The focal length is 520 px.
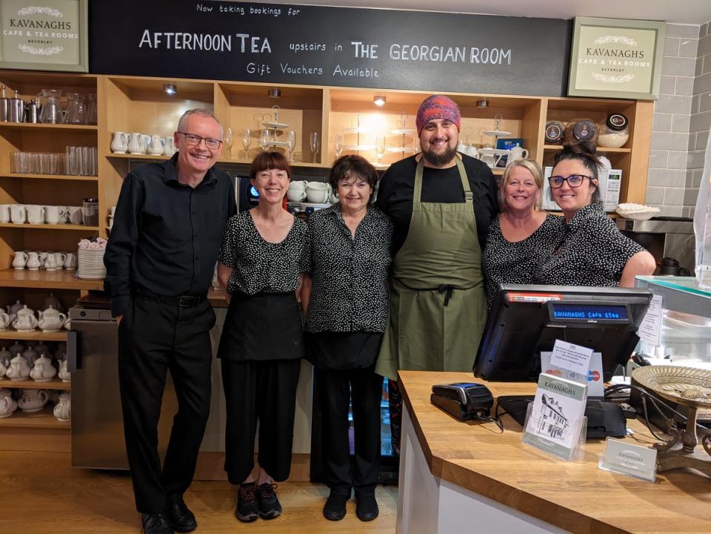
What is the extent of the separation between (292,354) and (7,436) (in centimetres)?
207

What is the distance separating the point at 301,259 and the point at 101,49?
2.12 meters

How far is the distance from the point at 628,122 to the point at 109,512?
384cm

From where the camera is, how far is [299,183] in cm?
329

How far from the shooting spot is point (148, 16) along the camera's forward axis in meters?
3.28

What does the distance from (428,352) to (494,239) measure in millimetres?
582

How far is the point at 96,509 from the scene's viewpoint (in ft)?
8.25

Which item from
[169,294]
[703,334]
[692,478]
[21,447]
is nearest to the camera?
[692,478]

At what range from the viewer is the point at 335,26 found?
3.31 m

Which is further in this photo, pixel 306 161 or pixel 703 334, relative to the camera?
pixel 306 161

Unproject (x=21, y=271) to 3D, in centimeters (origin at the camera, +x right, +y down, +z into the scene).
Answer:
(-222, 3, 341)

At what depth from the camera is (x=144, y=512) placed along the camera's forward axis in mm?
2270

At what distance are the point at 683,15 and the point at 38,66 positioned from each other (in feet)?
13.5

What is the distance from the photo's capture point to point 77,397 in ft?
8.95

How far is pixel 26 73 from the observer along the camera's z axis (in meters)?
3.28

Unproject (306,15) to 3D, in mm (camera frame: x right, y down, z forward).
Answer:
(-312, -1611, 3312)

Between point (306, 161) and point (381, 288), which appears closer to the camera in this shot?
point (381, 288)

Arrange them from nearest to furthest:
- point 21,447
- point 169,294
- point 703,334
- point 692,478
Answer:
1. point 692,478
2. point 703,334
3. point 169,294
4. point 21,447

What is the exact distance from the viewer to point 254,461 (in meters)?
2.64

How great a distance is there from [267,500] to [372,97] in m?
2.55

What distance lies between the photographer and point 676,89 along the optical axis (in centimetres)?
359

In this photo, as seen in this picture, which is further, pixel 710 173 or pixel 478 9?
pixel 478 9

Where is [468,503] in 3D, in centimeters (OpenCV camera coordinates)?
(25, 51, 112)
